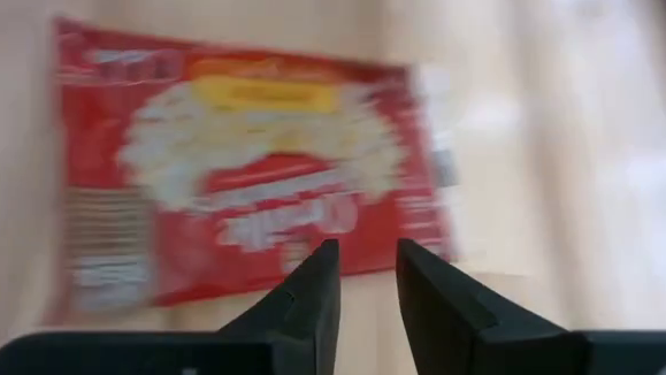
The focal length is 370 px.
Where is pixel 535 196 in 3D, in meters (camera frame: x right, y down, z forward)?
(0.125, 0.005, 0.227)

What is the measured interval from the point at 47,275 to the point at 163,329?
1.59 inches

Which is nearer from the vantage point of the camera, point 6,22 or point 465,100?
point 6,22

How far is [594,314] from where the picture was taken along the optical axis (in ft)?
0.710

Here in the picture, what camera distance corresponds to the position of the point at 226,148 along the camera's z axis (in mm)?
156

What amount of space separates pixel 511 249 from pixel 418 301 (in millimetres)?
144

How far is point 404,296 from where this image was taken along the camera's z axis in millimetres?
95

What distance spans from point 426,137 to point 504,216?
6.5cm

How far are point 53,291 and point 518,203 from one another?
22.4 cm

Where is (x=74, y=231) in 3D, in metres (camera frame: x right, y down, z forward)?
(-0.088, 0.015, 0.127)

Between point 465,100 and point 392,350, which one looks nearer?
point 392,350

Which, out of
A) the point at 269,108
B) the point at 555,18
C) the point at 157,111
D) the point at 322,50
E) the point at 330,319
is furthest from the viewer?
the point at 555,18

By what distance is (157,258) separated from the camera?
0.437 feet

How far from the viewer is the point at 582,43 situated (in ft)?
1.004

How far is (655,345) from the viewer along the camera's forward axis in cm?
3.4

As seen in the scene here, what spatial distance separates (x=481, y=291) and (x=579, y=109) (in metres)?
0.267

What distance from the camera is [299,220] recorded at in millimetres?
159

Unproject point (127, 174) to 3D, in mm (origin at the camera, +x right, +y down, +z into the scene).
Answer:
(-76, -5, 138)

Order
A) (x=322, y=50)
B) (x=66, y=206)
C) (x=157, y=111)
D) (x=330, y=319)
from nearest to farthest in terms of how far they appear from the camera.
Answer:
1. (x=330, y=319)
2. (x=66, y=206)
3. (x=157, y=111)
4. (x=322, y=50)

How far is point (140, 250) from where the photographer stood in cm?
13.2

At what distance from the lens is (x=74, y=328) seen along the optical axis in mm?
118

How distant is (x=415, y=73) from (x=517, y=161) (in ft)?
0.278

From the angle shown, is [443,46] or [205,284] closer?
[205,284]
